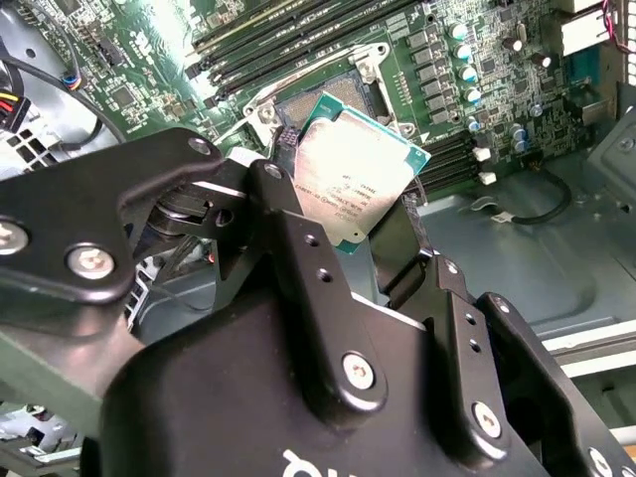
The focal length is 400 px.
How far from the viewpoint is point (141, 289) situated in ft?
1.114

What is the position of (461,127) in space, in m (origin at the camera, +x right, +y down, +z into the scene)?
(0.100, -0.075, 0.268)

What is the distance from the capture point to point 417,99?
0.847 ft

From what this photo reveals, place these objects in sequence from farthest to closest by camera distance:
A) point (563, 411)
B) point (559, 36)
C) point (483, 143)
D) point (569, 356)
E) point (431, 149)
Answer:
1. point (431, 149)
2. point (483, 143)
3. point (559, 36)
4. point (569, 356)
5. point (563, 411)

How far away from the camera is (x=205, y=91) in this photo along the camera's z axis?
24.4 centimetres

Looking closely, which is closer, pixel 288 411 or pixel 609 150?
pixel 288 411

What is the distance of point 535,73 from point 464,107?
46mm

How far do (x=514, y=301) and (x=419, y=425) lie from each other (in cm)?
16.1

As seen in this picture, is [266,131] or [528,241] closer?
[528,241]

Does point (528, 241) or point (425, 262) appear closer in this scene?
point (425, 262)

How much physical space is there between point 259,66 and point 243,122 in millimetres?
41

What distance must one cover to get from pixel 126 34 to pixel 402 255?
0.222 m

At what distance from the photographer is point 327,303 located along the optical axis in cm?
7.6

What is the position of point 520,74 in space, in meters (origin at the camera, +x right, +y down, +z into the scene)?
(0.129, -0.103, 0.246)

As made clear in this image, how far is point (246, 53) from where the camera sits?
9.52 inches

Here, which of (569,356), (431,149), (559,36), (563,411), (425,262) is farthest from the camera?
(431,149)

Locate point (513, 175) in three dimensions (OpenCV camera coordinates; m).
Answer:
(0.145, -0.045, 0.288)

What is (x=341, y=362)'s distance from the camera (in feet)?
0.213

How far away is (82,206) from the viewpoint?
69 millimetres

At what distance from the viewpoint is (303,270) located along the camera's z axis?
8.0cm

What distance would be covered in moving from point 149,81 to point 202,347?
246 mm

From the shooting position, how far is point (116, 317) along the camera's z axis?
2.54 inches

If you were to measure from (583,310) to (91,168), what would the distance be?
21.1 cm
